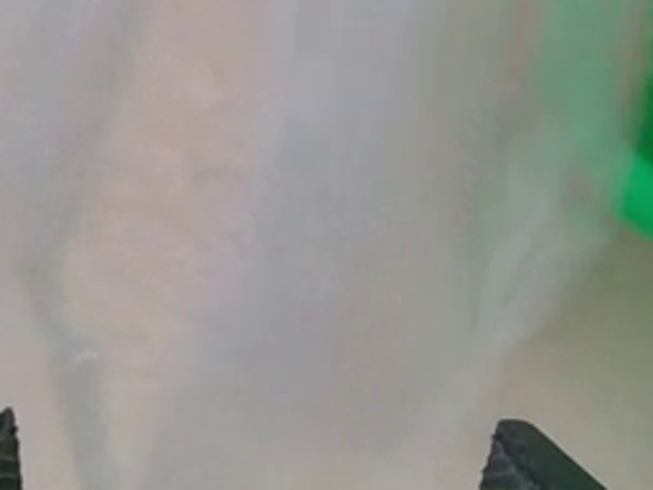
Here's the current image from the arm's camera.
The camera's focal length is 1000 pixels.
the surface at (128, 46) camera range:
42.8 centimetres.
camera-to-surface at (283, 478) distance:
34.2 centimetres.
3D distance between the surface at (344, 171) and the surface at (128, 46):
12.0 centimetres.
the surface at (133, 138) farther than the surface at (407, 458) by:
7.3 centimetres.
camera range to the surface at (227, 336):
36.6 centimetres.
depth to the surface at (344, 171):
38.1 centimetres.
the surface at (227, 336) to the surface at (133, 138) dist:
9.8 centimetres.
